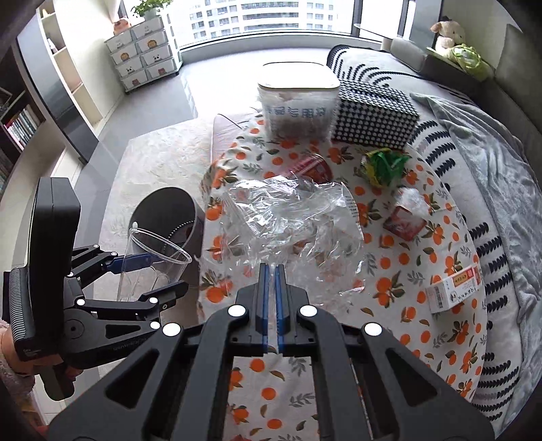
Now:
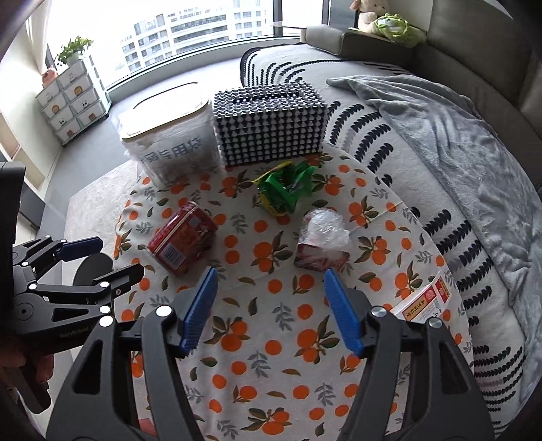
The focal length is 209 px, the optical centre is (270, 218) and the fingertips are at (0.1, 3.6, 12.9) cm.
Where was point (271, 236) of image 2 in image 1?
[367, 200]
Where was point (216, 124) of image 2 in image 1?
[339, 103]
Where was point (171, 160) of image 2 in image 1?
[296, 118]
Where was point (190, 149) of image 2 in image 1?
[315, 115]
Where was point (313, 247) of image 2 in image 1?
[406, 210]
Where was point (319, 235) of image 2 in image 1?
[411, 202]
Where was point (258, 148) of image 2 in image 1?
[362, 132]
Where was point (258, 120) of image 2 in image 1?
[371, 111]
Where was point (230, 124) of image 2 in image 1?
[350, 107]
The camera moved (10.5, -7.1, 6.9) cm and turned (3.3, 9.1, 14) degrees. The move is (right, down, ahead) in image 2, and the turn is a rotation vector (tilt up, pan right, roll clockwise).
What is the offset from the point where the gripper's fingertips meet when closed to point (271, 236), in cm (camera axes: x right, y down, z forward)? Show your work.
Match in image 1: (367, 200)
Lens distortion: too large to triangulate
Depth by eye: about 30.1 cm
Right of the camera = (x - centre x) * depth / focal length = (271 - 270) * 30.1 / 209 = 0.1 cm
Down from the camera = (y - centre y) * depth / focal length = (236 - 218) * 30.1 / 209 = 2.6 cm
Offset = (right, down, depth) - fingertips = (0.1, 2.6, 30.1) - (0.1, 3.6, 12.9) = (0.0, -1.0, 17.2) cm
Between the fingers? no
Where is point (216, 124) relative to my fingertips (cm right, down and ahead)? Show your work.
Match in image 1: (339, 103)
Lens distortion: too large to triangulate
Depth by eye: about 28.8 cm
Right of the camera: about -8.3 cm
Down from the camera: about -14.3 cm
Offset = (right, down, depth) - fingertips = (-8.3, -14.3, 28.8) - (0.1, 3.6, 12.9) = (-8.4, -17.9, 15.9) cm
Between the fingers? no
